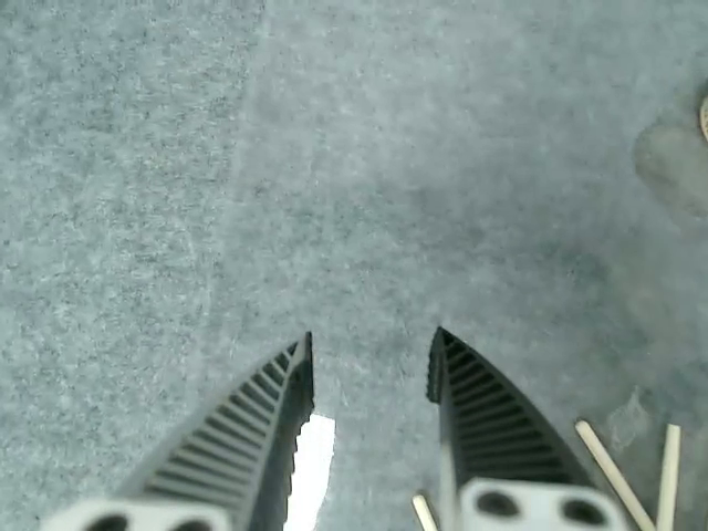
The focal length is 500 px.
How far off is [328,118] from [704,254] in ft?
0.602

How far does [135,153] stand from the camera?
244 millimetres

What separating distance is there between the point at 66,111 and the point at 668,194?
28.8 cm

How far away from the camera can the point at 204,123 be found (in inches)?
9.55

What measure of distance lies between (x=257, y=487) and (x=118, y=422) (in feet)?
0.630

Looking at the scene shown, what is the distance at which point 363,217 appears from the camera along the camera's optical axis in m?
0.237

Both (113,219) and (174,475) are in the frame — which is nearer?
(174,475)

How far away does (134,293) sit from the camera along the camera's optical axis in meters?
0.243

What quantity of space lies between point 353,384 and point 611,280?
12.8cm

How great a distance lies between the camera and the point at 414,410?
0.765 ft

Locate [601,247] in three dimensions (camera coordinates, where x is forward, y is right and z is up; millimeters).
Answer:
(230, 114, 9)

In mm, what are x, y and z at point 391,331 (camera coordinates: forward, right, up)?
(235, 18, -31)

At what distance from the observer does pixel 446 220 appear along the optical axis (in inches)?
9.22

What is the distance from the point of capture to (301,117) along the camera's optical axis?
0.240 m

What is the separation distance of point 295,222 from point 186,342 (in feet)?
0.255

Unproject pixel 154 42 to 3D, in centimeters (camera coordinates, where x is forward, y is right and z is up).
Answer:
(24.5, -9.7, 10.9)

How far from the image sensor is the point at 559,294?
0.756 ft

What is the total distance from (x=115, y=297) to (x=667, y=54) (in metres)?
0.283

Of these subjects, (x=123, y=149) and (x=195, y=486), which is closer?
(x=195, y=486)

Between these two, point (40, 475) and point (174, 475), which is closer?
point (174, 475)

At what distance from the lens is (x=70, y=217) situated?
0.806ft
